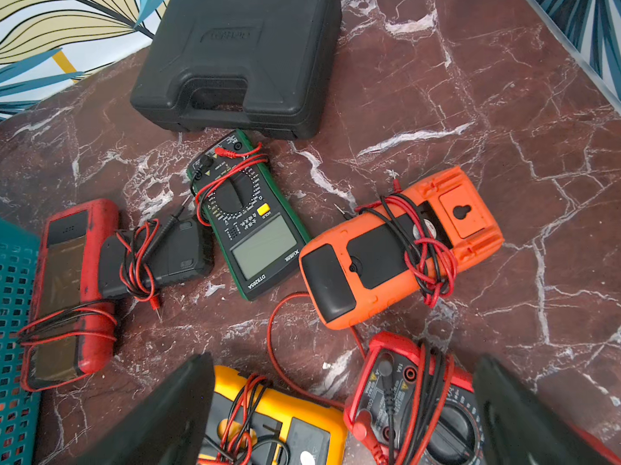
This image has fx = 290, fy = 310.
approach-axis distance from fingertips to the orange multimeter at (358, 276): 0.131 m.
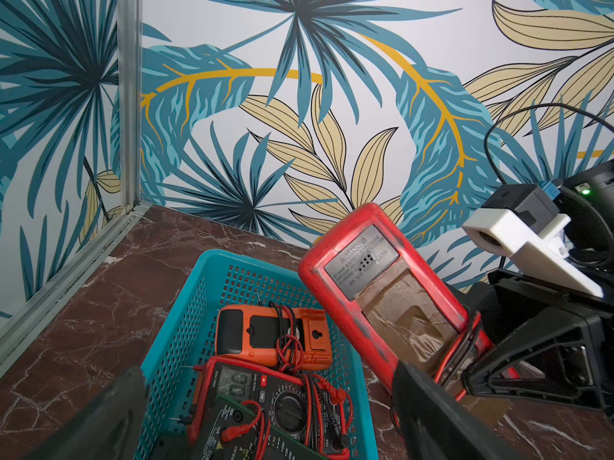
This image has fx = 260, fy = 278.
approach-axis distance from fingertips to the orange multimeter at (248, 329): 0.202 m.
